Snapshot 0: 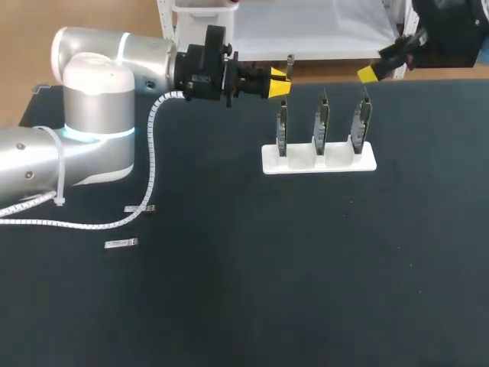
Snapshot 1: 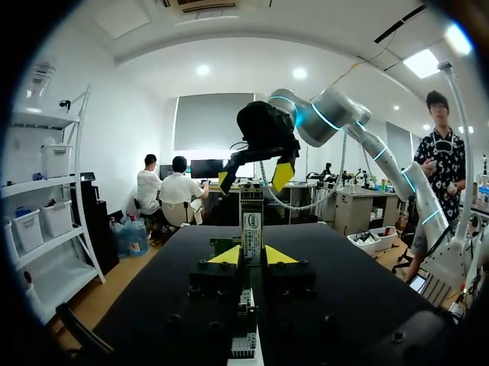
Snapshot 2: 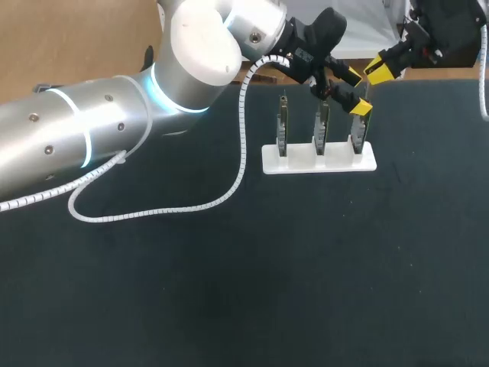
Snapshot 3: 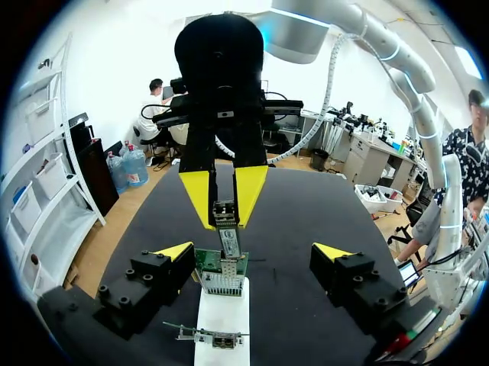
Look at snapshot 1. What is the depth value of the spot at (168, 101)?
Its depth is about 9.3 feet.
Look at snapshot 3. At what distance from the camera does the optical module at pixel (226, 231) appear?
Approximately 0.3 feet.
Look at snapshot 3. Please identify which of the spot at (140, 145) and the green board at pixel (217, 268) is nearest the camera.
The green board at pixel (217, 268) is in front.
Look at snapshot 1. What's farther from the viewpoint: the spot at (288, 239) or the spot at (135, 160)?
It would be the spot at (135, 160).
